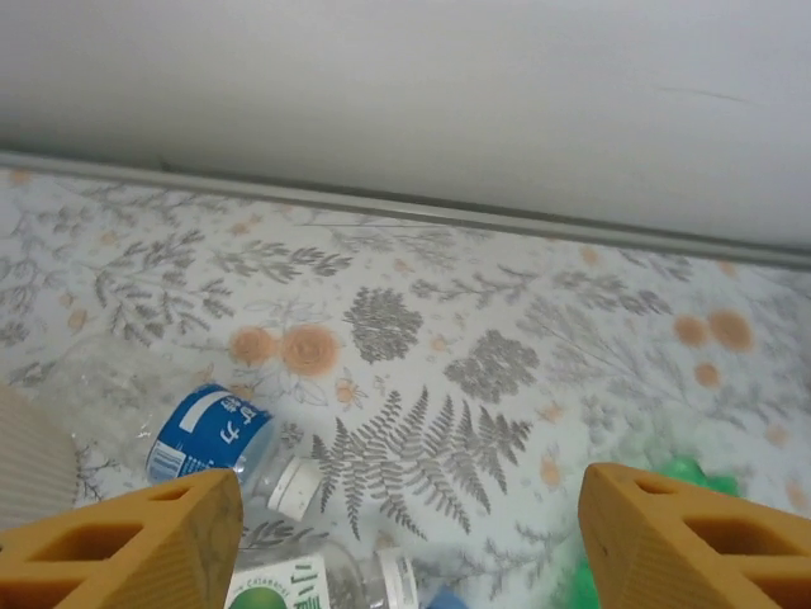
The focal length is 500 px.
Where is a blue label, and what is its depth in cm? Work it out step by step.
Pixel: (212, 425)
Edges: (172, 414), (231, 466)
Size in the image = √((231 − 172)² + (466 − 414)²) = 79 px
Actual size ≈ 4.3 cm
Distance from the camera = focal length × actual size / size in the image = 500 × 4.3 / 79 = 27.2 cm
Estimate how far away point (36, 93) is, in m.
0.393
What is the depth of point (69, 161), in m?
0.423
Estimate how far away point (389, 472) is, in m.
0.335
